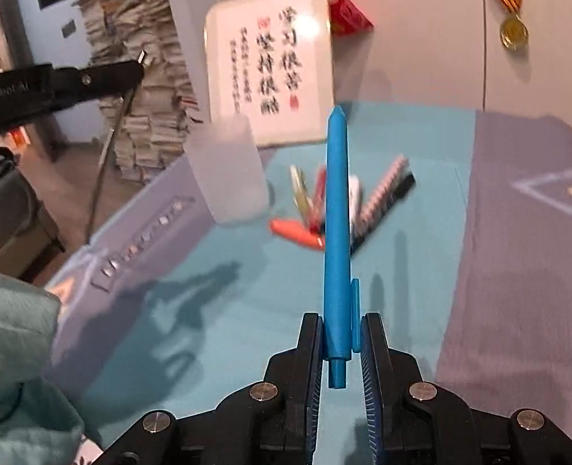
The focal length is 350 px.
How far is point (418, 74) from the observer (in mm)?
647

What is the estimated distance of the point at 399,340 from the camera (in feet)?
0.737

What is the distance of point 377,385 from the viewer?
78 millimetres

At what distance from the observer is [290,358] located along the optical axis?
93 mm

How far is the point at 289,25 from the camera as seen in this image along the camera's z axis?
441 mm

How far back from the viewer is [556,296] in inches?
8.20

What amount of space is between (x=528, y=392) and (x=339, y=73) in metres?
0.747

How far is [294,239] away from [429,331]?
15.3 centimetres

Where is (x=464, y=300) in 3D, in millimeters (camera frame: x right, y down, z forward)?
(131, 51, 233)

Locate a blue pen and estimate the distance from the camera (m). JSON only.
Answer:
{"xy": [337, 208], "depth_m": 0.144}

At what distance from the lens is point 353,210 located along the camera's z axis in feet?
1.071

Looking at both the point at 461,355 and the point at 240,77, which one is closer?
the point at 461,355

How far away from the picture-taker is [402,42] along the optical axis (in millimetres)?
620

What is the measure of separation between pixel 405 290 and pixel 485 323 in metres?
0.068

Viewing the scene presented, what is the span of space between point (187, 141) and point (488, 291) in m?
0.308

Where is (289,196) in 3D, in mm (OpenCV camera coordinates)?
(4, -40, 394)

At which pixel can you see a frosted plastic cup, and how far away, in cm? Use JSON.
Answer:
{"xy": [227, 168], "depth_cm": 33.3}

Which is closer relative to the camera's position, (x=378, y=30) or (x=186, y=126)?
(x=378, y=30)
